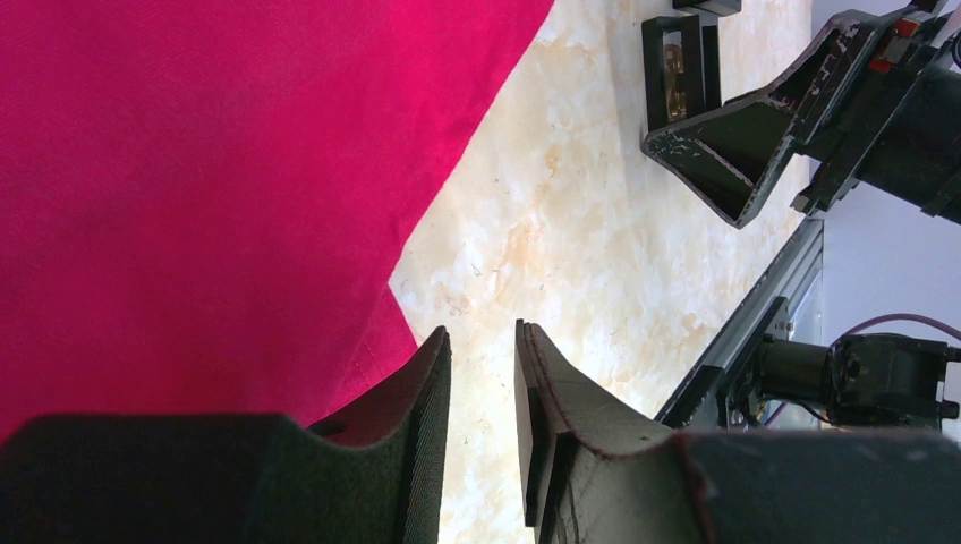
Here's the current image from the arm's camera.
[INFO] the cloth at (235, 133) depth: 12.5 centimeters
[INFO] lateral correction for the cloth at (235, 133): left
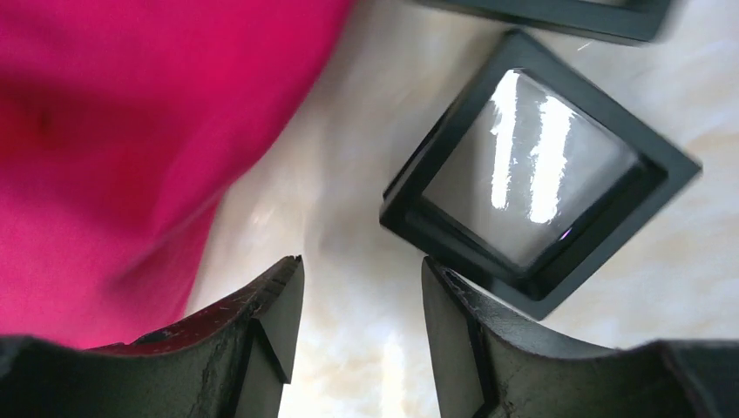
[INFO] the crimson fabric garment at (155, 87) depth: 13.9 centimeters
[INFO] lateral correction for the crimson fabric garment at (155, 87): left
